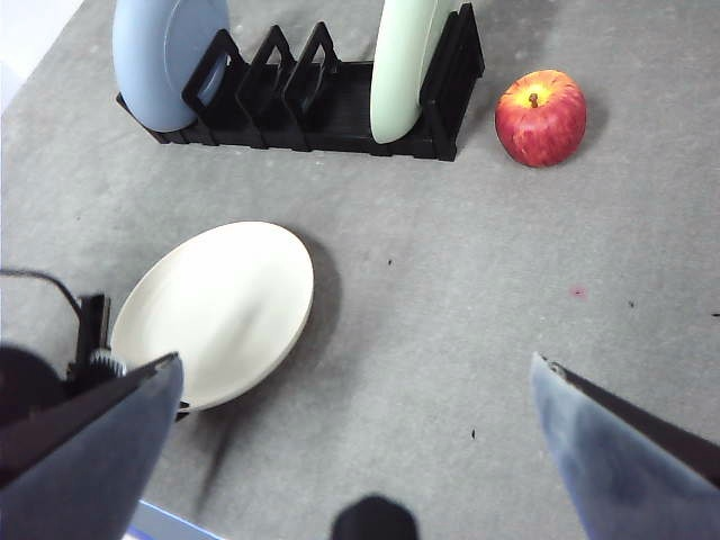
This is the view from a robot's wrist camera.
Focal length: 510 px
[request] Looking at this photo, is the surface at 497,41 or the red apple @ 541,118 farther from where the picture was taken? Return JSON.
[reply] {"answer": "surface at 497,41"}
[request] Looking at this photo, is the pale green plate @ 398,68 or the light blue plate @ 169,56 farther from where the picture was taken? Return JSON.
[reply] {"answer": "light blue plate"}
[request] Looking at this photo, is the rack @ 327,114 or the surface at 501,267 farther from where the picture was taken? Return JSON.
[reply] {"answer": "rack @ 327,114"}
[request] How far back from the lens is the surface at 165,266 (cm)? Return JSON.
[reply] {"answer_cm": 51.4}
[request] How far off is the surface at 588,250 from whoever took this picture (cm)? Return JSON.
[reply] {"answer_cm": 39.8}
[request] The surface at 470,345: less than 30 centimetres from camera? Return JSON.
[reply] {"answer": false}
